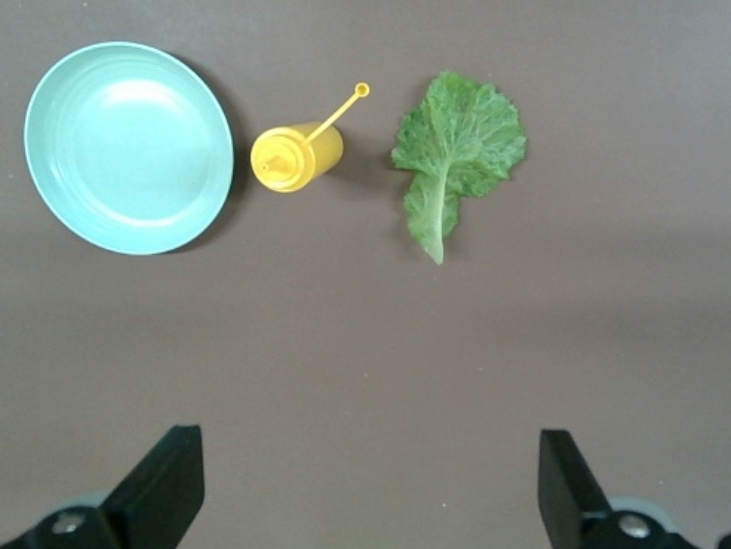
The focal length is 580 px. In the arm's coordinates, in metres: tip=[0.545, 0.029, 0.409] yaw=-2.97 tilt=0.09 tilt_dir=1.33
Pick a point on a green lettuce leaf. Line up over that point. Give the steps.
Green lettuce leaf: at (461, 141)
Spot straight below the gripper: (413, 217)
Gap right in the image ≈ 0.046 m
Gap up in the image ≈ 0.070 m
Image right, in the arm's axes = (cos(yaw), sin(yaw)) = (cos(-2.97), sin(-2.97)) = (-0.985, -0.171)
Image up, in the arm's axes = (-sin(yaw), cos(yaw)) = (0.171, -0.985)
Move = gap right × image right + gap up × image up = 0.046 × (-0.985, -0.171) + 0.070 × (0.171, -0.985) = (-0.033, -0.077) m
New position = tip + move = (0.545, 0.029) + (-0.033, -0.077) = (0.512, -0.048) m
Length of the move = √((-0.033)² + (-0.077)²) = 0.084 m
Lined up to begin with (within 0.02 m)? 0.084 ≥ 0.02, so no
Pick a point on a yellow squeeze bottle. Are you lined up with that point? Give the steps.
Yellow squeeze bottle: at (289, 156)
Spot straight below the gripper: (413, 217)
Gap right in the image ≈ -0.083 m
Gap up in the image ≈ 0.066 m
Image right, in the arm's axes = (cos(yaw), sin(yaw)) = (cos(-2.97), sin(-2.97)) = (-0.985, -0.171)
Image up, in the arm's axes = (-sin(yaw), cos(yaw)) = (0.171, -0.985)
Move = gap right × image right + gap up × image up = -0.083 × (-0.985, -0.171) + 0.066 × (0.171, -0.985) = (0.093, -0.051) m
New position = tip + move = (0.545, 0.029) + (0.093, -0.051) = (0.638, -0.022) m
Length of the move = √(0.093² + (-0.051)²) = 0.106 m
Lined up (within 0.02 m)? 0.106 ≥ 0.02, so no
